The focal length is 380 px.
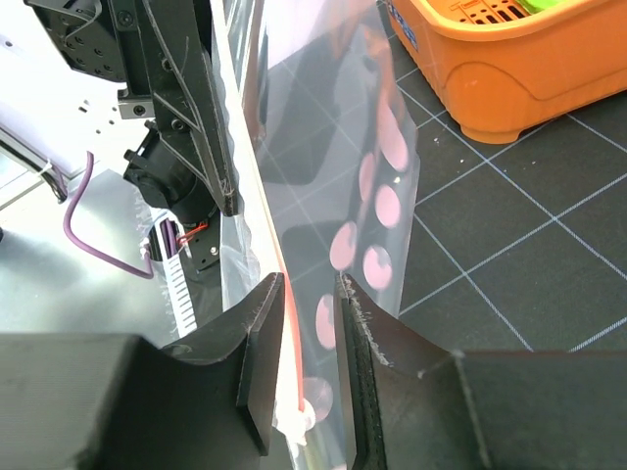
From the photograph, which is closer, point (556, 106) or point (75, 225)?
point (556, 106)

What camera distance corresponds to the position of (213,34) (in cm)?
15.9

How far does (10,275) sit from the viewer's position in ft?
2.172

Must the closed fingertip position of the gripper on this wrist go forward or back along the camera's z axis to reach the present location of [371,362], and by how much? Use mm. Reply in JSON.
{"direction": "back", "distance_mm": 86}

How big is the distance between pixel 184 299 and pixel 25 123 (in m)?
0.460

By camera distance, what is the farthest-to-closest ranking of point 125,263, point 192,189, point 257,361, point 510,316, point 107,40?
point 125,263 → point 192,189 → point 510,316 → point 107,40 → point 257,361

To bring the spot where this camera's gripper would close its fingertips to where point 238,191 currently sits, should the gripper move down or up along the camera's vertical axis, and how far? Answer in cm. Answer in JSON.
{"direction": "up", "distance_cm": 3.6}

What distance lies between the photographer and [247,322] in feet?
0.299

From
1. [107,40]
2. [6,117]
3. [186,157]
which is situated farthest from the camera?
[6,117]

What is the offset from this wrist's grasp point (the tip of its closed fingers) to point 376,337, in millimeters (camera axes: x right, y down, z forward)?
(16, 4, -66)

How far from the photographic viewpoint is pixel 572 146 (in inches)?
16.70

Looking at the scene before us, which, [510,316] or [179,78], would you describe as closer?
[179,78]

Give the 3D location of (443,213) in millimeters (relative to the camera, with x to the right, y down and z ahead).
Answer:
(147, -24, 438)

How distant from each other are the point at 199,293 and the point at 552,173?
0.441 metres

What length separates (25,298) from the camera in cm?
61.6

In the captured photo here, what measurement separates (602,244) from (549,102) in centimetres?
15.4

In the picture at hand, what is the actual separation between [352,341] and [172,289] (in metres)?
0.470

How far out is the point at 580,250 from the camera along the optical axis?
0.367 metres

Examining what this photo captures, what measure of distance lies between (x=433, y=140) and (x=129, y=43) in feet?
1.301

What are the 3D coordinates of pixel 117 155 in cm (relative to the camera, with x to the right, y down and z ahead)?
(-22.7, -9.1, 43.7)

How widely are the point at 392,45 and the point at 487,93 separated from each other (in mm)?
291

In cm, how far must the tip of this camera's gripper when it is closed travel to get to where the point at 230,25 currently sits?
11.1

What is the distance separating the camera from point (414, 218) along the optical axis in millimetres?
447

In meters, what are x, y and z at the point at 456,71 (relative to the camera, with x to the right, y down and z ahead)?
(0.145, -0.167, 0.391)

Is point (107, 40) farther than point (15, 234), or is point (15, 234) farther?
point (15, 234)

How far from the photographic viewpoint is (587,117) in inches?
17.18

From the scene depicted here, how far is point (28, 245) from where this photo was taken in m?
0.689
